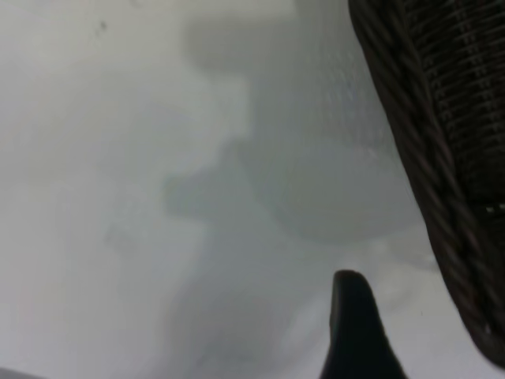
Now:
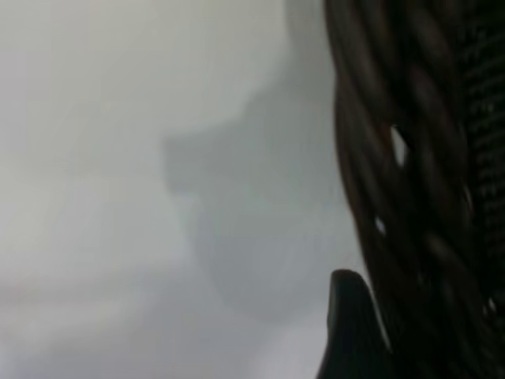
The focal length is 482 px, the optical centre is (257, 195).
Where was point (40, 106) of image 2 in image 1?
[172, 52]
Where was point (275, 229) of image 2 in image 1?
[336, 137]
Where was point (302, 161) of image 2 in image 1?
[355, 83]
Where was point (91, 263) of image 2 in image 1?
[199, 173]
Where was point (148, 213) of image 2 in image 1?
[243, 130]
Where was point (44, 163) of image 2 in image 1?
[171, 94]
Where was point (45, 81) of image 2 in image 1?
[178, 34]
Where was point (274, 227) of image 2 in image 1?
[336, 136]
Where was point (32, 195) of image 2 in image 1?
[160, 120]
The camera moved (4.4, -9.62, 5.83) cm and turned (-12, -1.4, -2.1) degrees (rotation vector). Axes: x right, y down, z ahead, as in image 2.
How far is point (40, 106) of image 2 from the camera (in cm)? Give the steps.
In image 1: (172, 52)
Lens distortion: small
With the camera's turn undone = (172, 52) rotated by (12, 1.4, 2.1) degrees = (185, -69)
Shift in y = -69 - 106 = -175 px
Pixels from centre = -69 - 195 = -264 px
Depth = (focal length × move down - pixels from centre × move ahead) / shift = (482 × (-9.62) - (-264) × 5.83) / (-175) = (-4636.84 - (-1539.12)) / (-175) = -3097.72 / (-175) = 17.7 cm
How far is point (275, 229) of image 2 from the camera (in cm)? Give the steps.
In image 1: (336, 137)
Lens distortion: small
With the camera's turn undone = (336, 137) rotated by (12, 1.4, 2.1) degrees = (356, 33)
Shift in y = 33 - 229 = -196 px
Pixels from centre = 33 - 195 = -162 px
Depth = (focal length × move down - pixels from centre × move ahead) / shift = (482 × (-9.62) - (-162) × 5.83) / (-196) = (-4636.84 - (-944.46)) / (-196) = -3692.38 / (-196) = 18.8 cm
